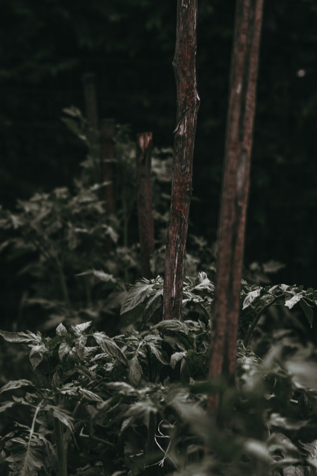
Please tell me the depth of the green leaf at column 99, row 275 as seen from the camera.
Close to 166 centimetres.
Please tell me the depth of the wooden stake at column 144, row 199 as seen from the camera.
Close to 167 centimetres.
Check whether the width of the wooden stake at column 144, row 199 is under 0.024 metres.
no
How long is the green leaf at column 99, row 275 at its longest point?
It comes to about 9 centimetres.
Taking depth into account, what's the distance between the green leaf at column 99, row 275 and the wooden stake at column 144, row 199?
Around 21 centimetres, point to point.
